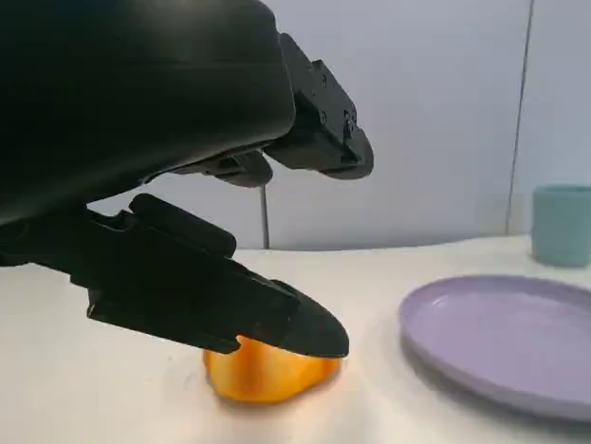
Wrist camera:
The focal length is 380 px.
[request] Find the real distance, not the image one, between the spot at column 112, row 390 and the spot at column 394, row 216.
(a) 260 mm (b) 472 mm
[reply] b
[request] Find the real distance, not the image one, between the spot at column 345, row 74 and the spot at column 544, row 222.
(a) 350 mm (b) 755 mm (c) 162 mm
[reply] a
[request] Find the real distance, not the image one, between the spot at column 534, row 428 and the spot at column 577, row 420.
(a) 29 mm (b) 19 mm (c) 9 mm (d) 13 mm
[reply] a
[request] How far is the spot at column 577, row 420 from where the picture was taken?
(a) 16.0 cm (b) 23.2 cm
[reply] b
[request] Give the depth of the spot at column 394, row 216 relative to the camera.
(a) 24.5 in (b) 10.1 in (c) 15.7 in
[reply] a
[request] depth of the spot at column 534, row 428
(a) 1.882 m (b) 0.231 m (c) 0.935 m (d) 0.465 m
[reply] b
